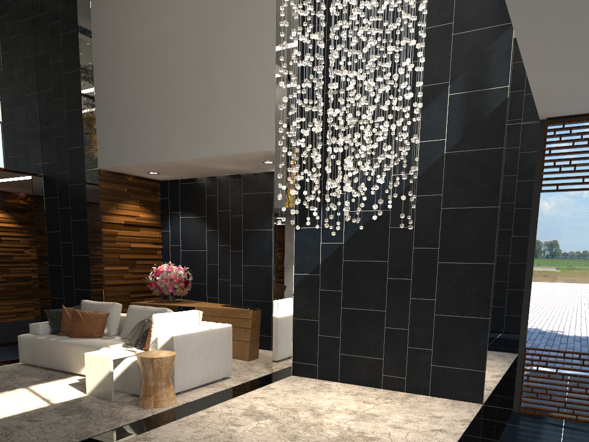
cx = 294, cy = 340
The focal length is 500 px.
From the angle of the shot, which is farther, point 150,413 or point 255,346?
point 255,346

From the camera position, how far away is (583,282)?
464 centimetres

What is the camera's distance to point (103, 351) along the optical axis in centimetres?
533

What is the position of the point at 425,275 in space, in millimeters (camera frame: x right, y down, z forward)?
(1416, -701, 5366)

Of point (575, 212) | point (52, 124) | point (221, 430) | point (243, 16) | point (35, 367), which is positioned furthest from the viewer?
point (52, 124)

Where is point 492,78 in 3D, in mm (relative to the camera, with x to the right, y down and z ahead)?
(1915, -2527, 4792)

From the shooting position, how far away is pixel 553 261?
474 centimetres

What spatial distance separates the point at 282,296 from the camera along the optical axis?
6.29 meters

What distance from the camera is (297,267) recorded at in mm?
6138

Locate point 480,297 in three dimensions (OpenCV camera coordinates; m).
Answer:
(1.92, -0.44, 5.11)

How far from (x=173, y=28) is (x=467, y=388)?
5928 millimetres

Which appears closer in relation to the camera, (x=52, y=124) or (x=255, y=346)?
(x=255, y=346)

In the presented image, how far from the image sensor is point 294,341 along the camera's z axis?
20.7 ft

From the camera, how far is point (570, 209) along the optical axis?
182 inches

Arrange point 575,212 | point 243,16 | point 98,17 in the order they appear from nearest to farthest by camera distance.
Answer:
point 575,212, point 243,16, point 98,17

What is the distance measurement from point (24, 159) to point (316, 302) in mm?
5588

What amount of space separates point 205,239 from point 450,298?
4649mm

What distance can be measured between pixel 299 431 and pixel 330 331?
1.96 m

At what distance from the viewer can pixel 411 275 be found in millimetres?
5443

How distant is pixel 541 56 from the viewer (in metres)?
3.18

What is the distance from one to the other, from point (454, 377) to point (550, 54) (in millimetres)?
3123

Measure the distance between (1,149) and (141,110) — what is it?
246cm

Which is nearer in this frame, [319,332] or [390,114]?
[390,114]
